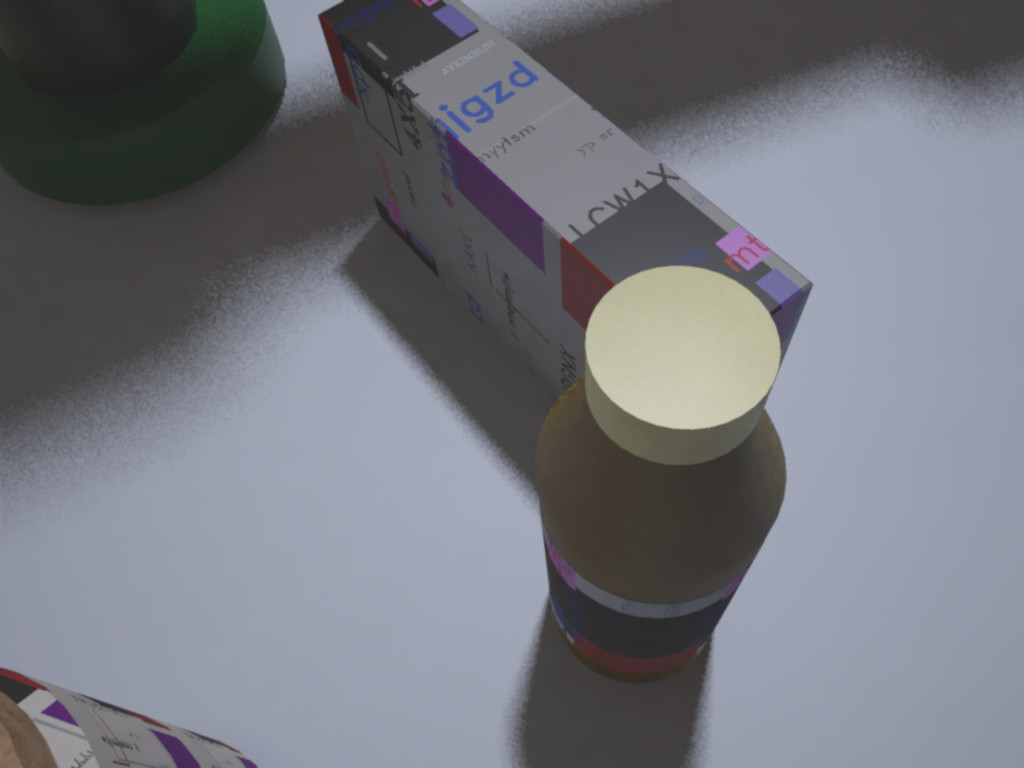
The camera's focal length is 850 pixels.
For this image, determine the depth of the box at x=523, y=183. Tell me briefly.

Maybe 22.1 centimetres.

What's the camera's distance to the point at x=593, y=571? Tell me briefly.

About 16.8 centimetres.

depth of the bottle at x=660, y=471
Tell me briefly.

Looks like 14.2 centimetres.

